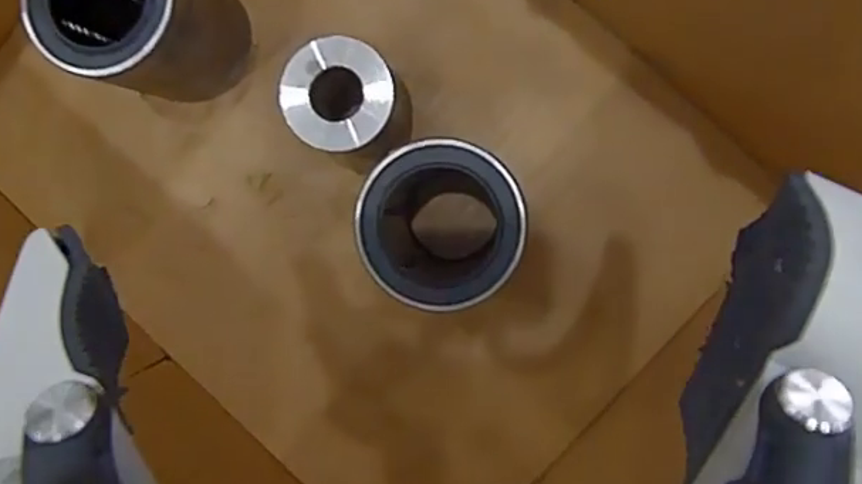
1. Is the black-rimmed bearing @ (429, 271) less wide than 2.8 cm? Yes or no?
No
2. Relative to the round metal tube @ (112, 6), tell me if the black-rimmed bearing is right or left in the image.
Right
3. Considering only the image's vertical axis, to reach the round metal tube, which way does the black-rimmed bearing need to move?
Up
